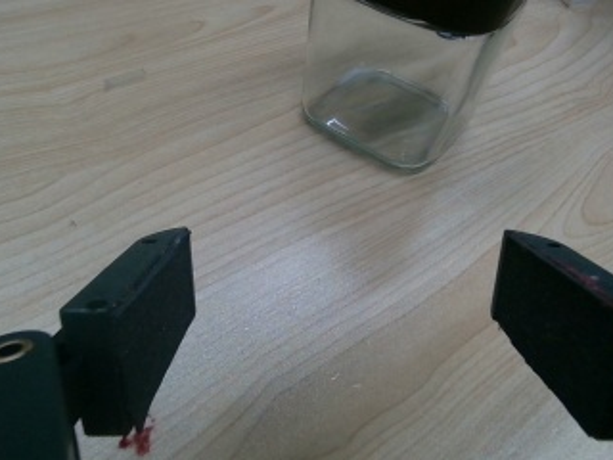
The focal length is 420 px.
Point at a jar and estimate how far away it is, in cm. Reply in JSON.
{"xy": [401, 52], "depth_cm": 15.2}
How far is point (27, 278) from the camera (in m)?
0.141
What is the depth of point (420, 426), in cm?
12.4
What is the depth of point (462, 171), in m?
0.194
